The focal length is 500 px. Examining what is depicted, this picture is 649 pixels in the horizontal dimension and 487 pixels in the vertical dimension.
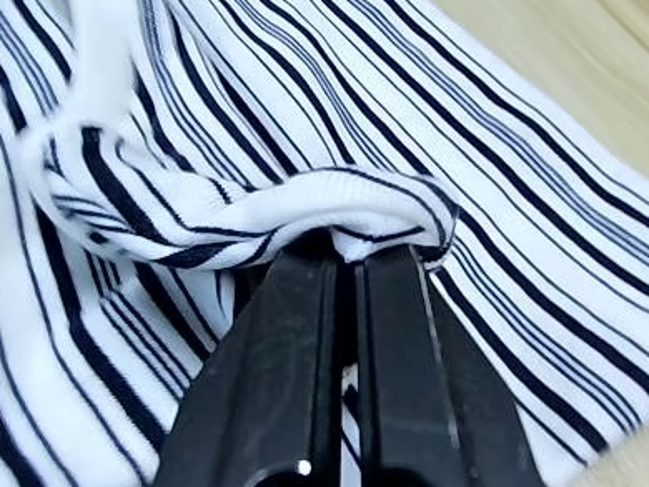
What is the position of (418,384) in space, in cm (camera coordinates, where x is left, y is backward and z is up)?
(-1.1, -6.1, -1.7)

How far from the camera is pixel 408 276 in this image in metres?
0.07

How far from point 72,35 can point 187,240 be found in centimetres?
11.5

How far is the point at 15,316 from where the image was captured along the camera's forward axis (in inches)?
4.39

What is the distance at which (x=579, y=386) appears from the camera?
11.5 centimetres

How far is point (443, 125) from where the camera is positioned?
0.16 meters

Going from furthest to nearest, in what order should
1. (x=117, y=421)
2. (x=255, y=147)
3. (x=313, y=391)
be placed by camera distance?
1. (x=255, y=147)
2. (x=117, y=421)
3. (x=313, y=391)

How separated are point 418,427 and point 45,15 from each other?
0.18 m

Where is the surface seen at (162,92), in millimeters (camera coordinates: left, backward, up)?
(49, -155, 47)

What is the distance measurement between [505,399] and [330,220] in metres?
0.04

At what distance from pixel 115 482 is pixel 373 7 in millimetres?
168

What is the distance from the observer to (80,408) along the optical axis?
106mm

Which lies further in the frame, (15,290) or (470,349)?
(15,290)

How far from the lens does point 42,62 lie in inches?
6.35

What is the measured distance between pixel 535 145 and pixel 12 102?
155 mm

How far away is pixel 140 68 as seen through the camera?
0.16 metres

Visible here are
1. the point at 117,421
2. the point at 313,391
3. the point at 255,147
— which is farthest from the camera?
the point at 255,147

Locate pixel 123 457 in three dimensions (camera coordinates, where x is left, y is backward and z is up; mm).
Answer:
(38, -101, -40)

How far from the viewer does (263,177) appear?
14.1cm

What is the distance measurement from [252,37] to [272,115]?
0.04m

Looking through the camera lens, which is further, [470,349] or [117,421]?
[117,421]

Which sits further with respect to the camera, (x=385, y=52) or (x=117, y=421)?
(x=385, y=52)

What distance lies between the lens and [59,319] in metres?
0.11
